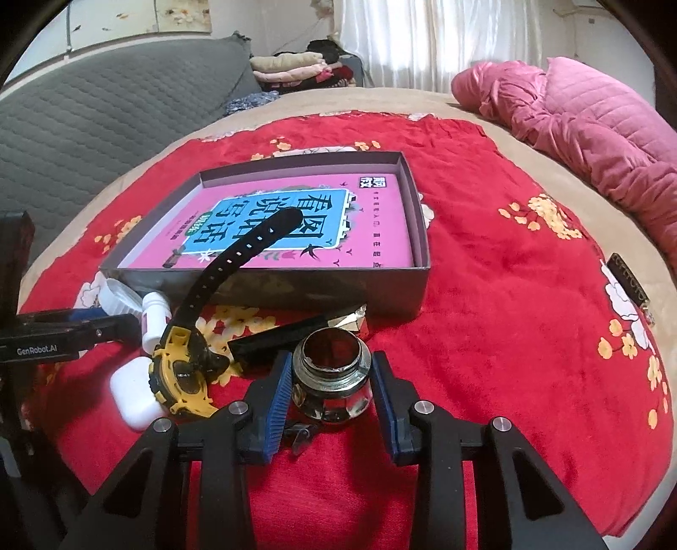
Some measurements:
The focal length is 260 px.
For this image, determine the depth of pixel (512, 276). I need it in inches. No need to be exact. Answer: Approx. 7 in
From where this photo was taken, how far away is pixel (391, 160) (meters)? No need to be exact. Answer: Approx. 0.30 m
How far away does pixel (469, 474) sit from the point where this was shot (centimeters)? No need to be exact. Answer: Approx. 9 cm
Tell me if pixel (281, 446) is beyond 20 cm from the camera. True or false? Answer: False
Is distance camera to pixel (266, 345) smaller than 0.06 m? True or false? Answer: False
